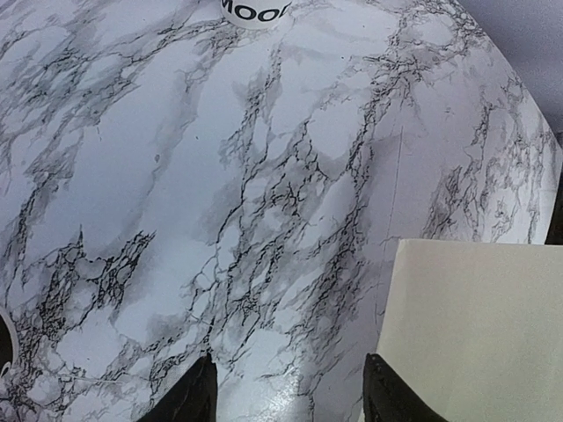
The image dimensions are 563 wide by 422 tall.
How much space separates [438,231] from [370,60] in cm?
18.7

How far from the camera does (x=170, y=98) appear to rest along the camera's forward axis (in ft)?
0.688

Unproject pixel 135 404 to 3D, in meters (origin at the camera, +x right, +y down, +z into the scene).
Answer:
(-0.115, 0.143, 0.175)

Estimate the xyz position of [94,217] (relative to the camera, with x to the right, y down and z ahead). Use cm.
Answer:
(-14.0, 0.1, 18.5)

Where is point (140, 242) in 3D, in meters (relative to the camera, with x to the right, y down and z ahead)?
(-0.104, 0.018, 0.193)

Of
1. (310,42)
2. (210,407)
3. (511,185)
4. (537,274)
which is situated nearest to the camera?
(210,407)

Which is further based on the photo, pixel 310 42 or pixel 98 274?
pixel 310 42

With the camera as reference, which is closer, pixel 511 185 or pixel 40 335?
pixel 40 335

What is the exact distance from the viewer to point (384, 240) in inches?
9.71

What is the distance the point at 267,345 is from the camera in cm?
20.9

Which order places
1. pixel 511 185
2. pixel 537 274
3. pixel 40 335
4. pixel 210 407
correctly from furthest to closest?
pixel 511 185
pixel 40 335
pixel 537 274
pixel 210 407

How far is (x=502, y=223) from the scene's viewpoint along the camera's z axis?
30.0 cm

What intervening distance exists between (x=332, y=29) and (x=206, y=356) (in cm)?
32.0

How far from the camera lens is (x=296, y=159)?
9.15 inches

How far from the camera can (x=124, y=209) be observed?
0.631 ft

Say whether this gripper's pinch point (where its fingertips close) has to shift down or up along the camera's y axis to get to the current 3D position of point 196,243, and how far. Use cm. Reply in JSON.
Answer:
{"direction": "up", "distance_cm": 3.4}

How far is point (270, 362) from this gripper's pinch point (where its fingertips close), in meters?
0.130

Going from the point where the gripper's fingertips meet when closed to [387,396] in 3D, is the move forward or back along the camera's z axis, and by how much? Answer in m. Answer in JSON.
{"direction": "back", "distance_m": 0.026}

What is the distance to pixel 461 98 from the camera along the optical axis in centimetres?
30.4

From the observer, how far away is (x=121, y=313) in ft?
0.600

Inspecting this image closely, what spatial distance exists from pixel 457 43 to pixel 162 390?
523 millimetres

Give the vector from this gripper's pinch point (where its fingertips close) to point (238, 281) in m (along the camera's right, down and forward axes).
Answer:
(-0.036, -0.006, 0.117)

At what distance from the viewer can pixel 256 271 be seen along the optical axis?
0.214 meters

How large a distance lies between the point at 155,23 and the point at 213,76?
0.278 feet

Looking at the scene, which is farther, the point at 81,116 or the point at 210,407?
the point at 81,116

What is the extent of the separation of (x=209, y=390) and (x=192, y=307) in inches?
4.76

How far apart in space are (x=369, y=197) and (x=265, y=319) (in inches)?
5.18
